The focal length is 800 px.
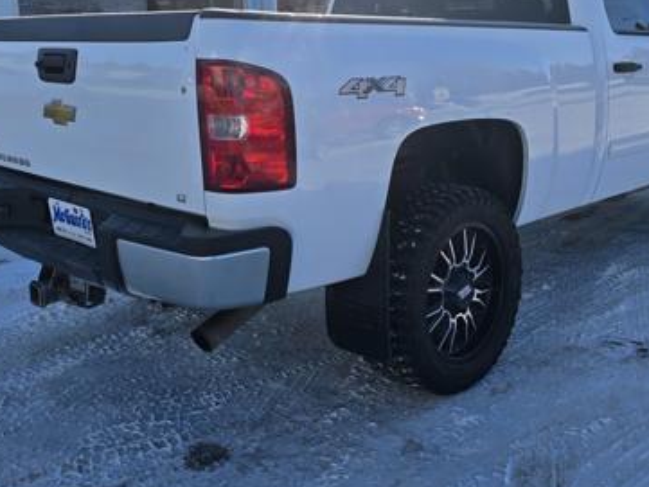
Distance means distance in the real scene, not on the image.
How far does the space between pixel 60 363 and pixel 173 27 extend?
1880 millimetres

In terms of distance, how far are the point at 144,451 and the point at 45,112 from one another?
1372 millimetres

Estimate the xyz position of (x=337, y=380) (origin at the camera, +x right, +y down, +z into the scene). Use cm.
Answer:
(6, 60, 360)

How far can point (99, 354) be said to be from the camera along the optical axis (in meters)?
3.85

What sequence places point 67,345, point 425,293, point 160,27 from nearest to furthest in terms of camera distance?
point 160,27 < point 425,293 < point 67,345

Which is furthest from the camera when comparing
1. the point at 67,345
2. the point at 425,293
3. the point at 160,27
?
the point at 67,345

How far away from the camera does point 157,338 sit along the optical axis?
402 centimetres

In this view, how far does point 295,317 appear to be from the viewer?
14.1 ft

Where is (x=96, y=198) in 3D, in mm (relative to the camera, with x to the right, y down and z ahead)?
(-857, -171, 3044)

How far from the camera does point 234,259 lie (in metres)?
2.55

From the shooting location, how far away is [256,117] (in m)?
2.50

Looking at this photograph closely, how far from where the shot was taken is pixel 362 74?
109 inches

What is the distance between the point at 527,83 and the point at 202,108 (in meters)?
1.64

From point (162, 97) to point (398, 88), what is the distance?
85 centimetres

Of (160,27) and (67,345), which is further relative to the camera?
(67,345)

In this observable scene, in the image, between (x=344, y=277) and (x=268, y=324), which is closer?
(x=344, y=277)

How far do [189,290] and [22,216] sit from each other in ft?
4.00

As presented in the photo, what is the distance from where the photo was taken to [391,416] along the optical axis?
3293 mm

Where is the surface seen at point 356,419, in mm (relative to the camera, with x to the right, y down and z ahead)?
(131, 701, 3268)

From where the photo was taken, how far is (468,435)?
3.13 m

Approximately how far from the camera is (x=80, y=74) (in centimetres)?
297

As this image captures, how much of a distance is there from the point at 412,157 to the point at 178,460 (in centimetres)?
148

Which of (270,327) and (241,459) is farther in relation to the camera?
(270,327)
